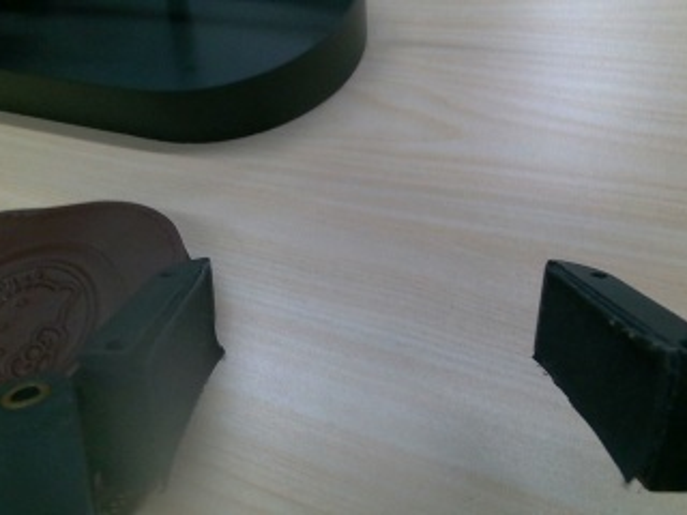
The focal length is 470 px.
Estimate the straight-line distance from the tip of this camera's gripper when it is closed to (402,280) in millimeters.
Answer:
56

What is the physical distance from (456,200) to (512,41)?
0.347 ft

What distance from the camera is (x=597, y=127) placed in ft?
0.65

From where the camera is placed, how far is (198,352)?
0.09 meters

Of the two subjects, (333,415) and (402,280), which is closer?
(333,415)

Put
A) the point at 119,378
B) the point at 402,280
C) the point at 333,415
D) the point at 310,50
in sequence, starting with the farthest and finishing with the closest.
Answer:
the point at 310,50 > the point at 402,280 > the point at 333,415 > the point at 119,378

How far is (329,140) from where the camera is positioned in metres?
0.21

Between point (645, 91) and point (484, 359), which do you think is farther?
point (645, 91)

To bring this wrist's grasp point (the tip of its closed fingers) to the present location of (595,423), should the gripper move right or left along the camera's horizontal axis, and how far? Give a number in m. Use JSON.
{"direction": "right", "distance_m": 0.038}

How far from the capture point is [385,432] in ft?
0.46

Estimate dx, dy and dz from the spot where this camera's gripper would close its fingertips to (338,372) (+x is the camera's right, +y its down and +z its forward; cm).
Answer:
(-0.8, 2.9, 3.8)

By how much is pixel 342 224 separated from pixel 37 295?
0.11 m

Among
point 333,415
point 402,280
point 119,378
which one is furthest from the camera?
point 402,280

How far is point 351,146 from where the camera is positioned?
20.3cm

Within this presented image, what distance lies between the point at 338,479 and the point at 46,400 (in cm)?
9.5

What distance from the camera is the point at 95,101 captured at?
204 millimetres

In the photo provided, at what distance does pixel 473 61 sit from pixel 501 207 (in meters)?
0.09

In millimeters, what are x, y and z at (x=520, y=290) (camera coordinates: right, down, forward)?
(61, 11, 161)

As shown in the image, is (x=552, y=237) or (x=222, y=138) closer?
(x=552, y=237)

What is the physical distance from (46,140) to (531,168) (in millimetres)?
223

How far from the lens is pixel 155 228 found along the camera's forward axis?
155 mm

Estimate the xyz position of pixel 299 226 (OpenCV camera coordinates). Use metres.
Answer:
(-0.017, -0.012, 0.182)

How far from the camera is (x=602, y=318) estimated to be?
78mm

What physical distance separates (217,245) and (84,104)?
0.10m

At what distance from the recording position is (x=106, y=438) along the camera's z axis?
6.7cm

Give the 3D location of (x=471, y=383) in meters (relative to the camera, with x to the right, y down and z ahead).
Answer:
(0.040, 0.039, 0.146)

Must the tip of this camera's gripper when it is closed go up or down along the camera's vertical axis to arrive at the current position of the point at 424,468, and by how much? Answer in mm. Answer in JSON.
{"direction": "down", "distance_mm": 52}
